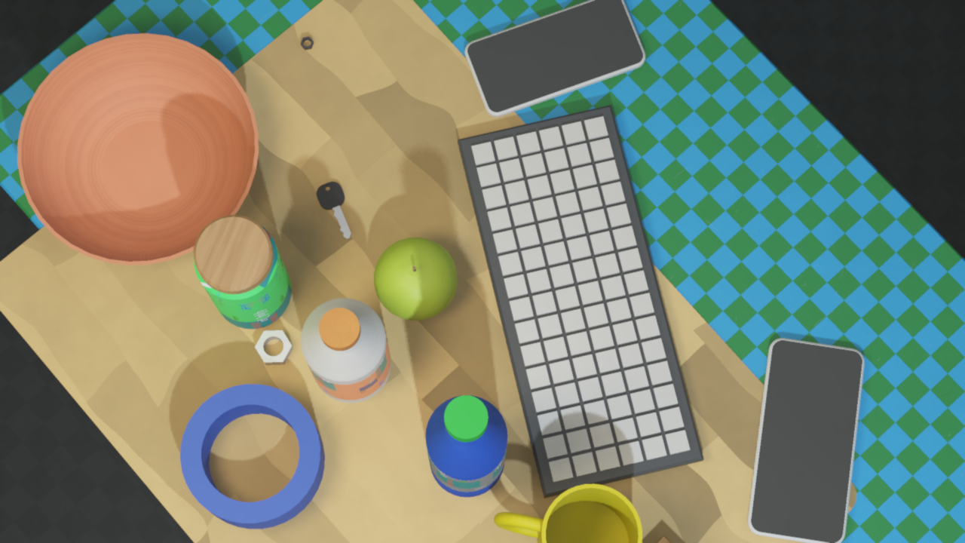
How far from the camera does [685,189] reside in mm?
1627

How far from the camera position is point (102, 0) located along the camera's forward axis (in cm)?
251.1

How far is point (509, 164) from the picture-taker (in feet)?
5.291

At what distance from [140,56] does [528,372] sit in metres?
0.407

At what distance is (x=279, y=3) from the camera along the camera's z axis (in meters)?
1.661

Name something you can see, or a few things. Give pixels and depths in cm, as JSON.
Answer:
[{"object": "phone", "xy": [554, 55], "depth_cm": 164.2}, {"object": "bottle", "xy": [347, 350], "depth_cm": 146.0}]

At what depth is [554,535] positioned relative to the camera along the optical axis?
1.560 m

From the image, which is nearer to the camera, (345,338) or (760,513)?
(345,338)

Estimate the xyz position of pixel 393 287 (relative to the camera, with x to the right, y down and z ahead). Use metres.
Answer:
(-0.070, 0.013, 1.550)

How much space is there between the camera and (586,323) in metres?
1.587

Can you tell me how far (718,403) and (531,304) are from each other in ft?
0.555

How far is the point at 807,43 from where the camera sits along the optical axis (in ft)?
8.212

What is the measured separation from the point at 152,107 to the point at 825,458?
617mm

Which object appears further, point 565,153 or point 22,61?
point 22,61

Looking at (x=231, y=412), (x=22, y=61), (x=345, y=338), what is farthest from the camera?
(x=22, y=61)

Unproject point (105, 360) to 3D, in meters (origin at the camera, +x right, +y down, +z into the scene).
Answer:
(-0.303, 0.072, 1.593)

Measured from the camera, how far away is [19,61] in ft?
8.179

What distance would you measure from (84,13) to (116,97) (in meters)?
0.922
